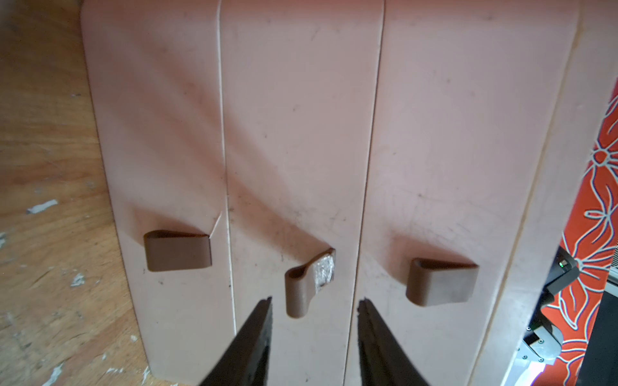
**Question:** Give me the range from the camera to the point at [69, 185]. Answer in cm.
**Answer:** 10.9 cm

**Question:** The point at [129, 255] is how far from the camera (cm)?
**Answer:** 13.7 cm

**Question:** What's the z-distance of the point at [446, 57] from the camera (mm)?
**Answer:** 86 mm

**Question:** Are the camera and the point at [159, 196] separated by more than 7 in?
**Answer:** nope

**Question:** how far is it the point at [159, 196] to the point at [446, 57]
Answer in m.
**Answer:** 0.155 m

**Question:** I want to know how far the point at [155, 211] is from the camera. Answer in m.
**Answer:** 0.127 m

